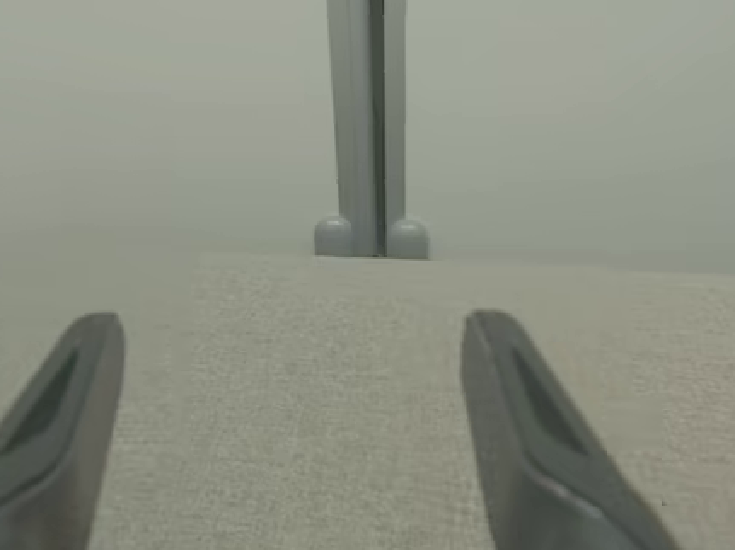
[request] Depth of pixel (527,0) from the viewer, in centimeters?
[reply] Relative to the camera, pixel (527,0) sits at a depth of 70 centimeters.
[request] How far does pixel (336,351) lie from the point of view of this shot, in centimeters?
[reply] The estimated depth of pixel (336,351) from the camera is 39 centimeters.
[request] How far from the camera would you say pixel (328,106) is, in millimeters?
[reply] Pixel (328,106) is at a depth of 775 millimeters.
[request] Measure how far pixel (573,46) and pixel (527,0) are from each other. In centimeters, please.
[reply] Going straight from pixel (573,46) to pixel (527,0) covers 5 centimeters.
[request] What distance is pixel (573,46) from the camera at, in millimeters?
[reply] Pixel (573,46) is at a depth of 714 millimeters.
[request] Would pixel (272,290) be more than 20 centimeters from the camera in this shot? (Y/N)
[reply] Y
